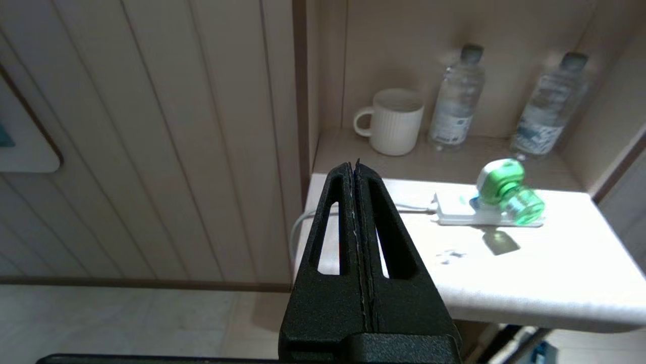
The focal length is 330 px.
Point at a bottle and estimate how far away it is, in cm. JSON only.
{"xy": [463, 84], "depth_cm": 53.4}
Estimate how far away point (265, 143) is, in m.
0.757
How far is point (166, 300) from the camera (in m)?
1.183
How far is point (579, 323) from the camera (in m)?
0.428
